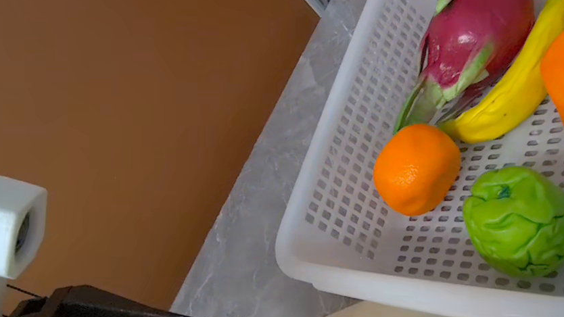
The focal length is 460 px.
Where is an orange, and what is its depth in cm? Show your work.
Location: (419, 162)
Edge pixels: (387, 203), (446, 135)
Span in the image = √((446 − 387)² + (203 − 135)²) = 90 px
True span ≈ 7.1 cm
Depth = focal length × true span / span in the image = 460 × 7.1 / 90 = 36.3 cm
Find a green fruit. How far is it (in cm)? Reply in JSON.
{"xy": [519, 213], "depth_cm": 28.3}
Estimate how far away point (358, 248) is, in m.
0.41
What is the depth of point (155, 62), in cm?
65.3
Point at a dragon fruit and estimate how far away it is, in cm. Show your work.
Location: (483, 18)
Edge pixels: (426, 32), (510, 63)
Span in the image = √((510 − 426)² + (63 − 32)²) = 90 px
True span ≈ 7.6 cm
Depth = focal length × true span / span in the image = 460 × 7.6 / 90 = 38.8 cm
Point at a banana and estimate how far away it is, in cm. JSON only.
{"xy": [514, 97], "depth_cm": 36.8}
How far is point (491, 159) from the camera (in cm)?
39.7
